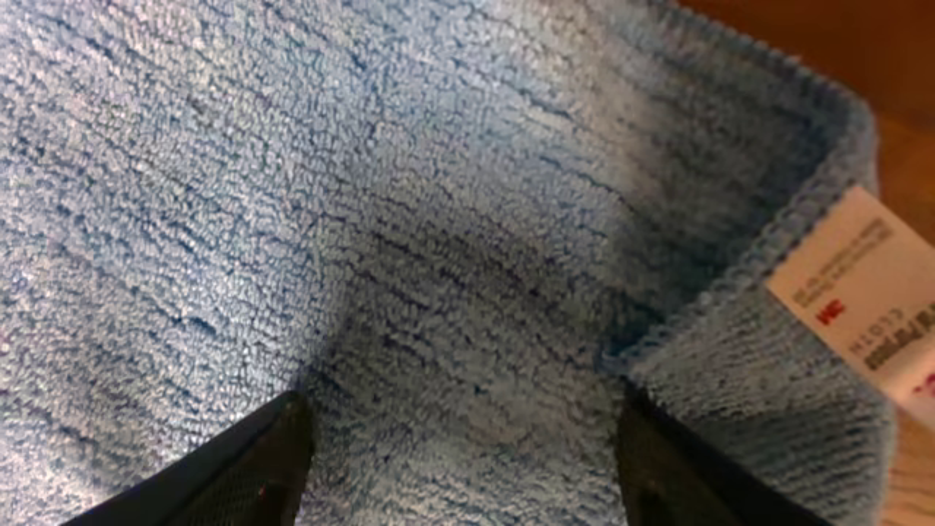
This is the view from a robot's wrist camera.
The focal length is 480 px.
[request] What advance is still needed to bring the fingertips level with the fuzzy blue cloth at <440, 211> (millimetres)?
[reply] 16 millimetres from the fingertips.
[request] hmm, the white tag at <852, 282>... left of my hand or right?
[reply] Right, I think.
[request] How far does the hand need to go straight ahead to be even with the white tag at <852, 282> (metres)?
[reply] Roughly 0.008 metres ahead of the tips.
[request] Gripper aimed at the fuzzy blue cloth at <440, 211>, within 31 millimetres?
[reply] no
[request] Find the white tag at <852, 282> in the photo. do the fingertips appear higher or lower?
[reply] In the photo, the fingertips appear lower than the white tag at <852, 282>.
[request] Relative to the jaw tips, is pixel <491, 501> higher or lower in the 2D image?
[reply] In the 2D image, pixel <491, 501> appears lower than the jaw tips.
